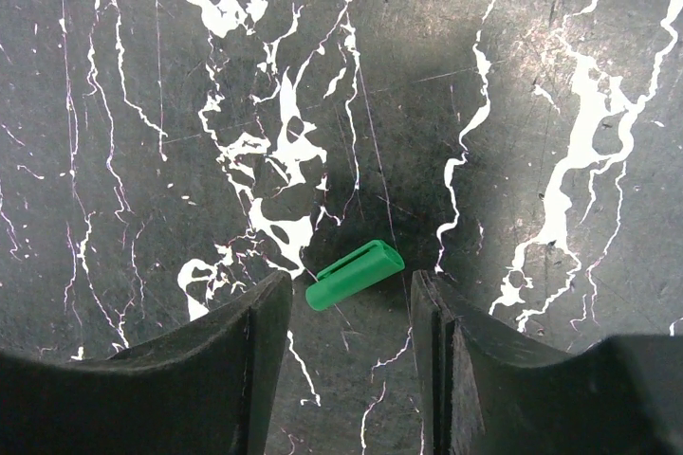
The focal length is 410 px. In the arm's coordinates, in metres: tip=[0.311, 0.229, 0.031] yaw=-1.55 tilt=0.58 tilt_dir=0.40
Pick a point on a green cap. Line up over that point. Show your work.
Green cap: at (374, 263)
Where the gripper would land: (356, 269)
Offset right in the picture ≈ 0.007 m
Offset up in the picture ≈ 0.004 m
Picture right, in the arm's axes = (cos(yaw), sin(yaw)) = (cos(-1.55), sin(-1.55)) = (0.021, -1.000)
Picture up, in the arm's axes = (-sin(yaw), cos(yaw)) = (1.000, 0.021)
Move = offset right · picture right + offset up · picture up = 0.007 · (0.021, -1.000) + 0.004 · (1.000, 0.021) = (0.004, -0.007) m
Goal = tip + move = (0.311, 0.229) + (0.004, -0.007) = (0.315, 0.222) m
Length of the move = √(0.004² + (-0.007)²) = 0.008 m
Lined up before the move (within 0.02 m)? 0.008 < 0.02, so yes
